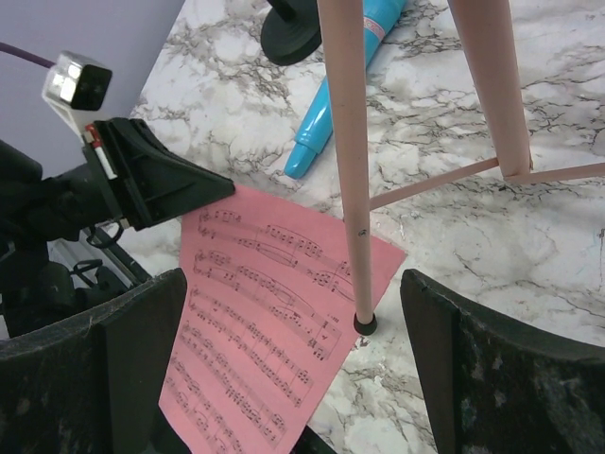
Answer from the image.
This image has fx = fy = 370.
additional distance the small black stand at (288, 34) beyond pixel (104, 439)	14.5 in
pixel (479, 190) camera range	11.9 in
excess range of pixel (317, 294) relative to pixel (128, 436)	10.1 in
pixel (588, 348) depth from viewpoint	2.8 in
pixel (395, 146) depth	14.0 in
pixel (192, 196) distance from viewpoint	13.4 in
